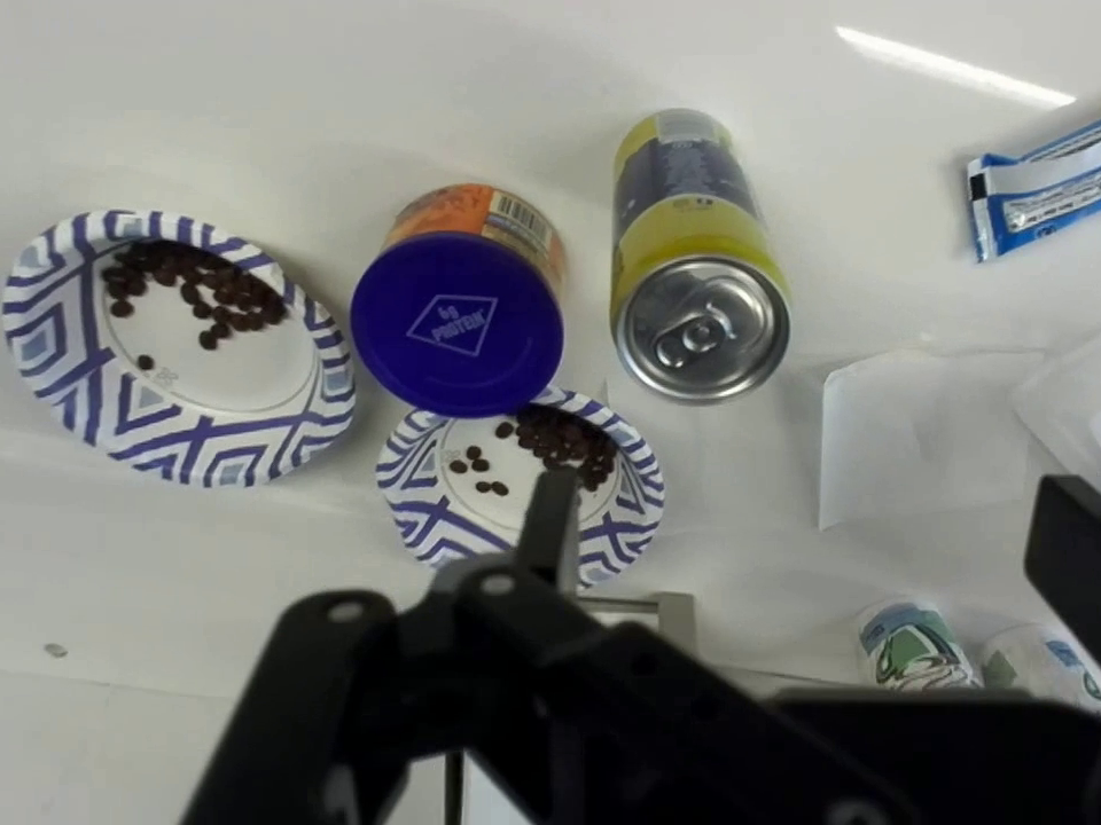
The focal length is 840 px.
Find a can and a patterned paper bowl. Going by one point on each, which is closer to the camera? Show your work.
Can: pixel (701, 290), depth: about 24.8 cm
Patterned paper bowl: pixel (217, 419), depth: about 44.4 cm
Depths: 24.8 < 44.4
Answer: can
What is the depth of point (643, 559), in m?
0.522
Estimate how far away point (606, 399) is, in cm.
44.9
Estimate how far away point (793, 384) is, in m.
0.446
